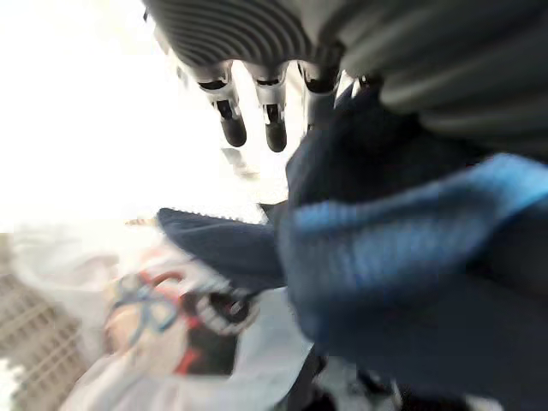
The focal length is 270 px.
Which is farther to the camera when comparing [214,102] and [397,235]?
[214,102]

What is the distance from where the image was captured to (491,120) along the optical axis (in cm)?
5.0

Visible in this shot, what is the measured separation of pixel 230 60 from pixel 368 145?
5.2 centimetres

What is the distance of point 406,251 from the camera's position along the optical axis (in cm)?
6.5

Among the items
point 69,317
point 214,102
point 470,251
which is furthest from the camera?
point 69,317

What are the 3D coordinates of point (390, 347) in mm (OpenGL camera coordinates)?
(30, -34, -73)

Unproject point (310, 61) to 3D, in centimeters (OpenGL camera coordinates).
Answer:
(0.9, 4.6, -7.7)

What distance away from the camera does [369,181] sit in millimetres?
71

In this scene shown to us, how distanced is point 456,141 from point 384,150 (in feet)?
0.052

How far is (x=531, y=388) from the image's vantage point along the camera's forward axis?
65mm

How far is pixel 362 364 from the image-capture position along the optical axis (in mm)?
75

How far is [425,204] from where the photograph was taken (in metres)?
0.065

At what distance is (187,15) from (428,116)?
62 millimetres

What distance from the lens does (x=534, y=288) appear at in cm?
6.2

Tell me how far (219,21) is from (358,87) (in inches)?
1.53

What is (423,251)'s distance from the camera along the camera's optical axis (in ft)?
0.212

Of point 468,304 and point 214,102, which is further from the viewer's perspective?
point 214,102

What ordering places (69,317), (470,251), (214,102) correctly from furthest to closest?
(69,317), (214,102), (470,251)

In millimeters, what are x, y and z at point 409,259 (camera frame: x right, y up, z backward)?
(32, -9, -65)

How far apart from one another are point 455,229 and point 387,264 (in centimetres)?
1.7

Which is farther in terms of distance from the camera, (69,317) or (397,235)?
(69,317)

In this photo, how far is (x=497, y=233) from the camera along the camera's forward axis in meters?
0.061
